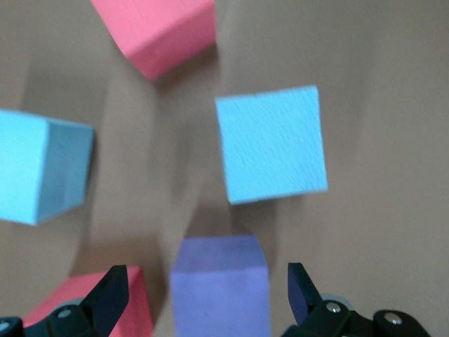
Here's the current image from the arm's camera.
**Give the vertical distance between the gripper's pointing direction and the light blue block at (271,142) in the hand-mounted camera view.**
7.6 centimetres up.

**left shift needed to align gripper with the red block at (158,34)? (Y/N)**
Y.

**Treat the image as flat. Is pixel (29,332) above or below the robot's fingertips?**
Below.

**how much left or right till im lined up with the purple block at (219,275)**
0.7 centimetres to the right.

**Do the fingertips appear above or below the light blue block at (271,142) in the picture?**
Below.

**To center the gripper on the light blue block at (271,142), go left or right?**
Right.

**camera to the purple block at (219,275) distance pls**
Around 15.8 centimetres.

